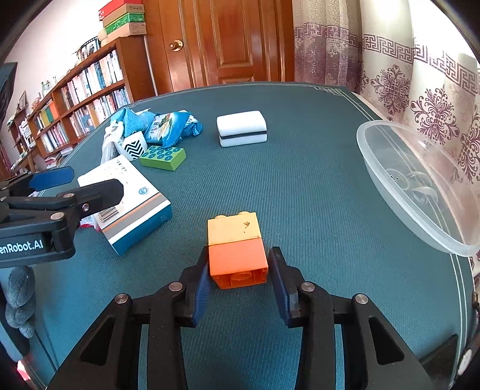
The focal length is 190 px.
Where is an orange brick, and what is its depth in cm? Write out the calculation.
Pixel: (239, 263)
Edges: (209, 268), (266, 259)
Size in pixels = √((266 - 209)² + (268 - 259)²) = 58 px
True size ≈ 3.2 cm
Distance = focal length × true size / size in pixels = 190 × 3.2 / 58 = 10.5 cm
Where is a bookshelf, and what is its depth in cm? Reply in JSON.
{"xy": [137, 85], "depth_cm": 74.3}
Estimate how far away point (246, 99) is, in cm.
34.9
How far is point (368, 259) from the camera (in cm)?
11.5
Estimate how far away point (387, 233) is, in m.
0.126
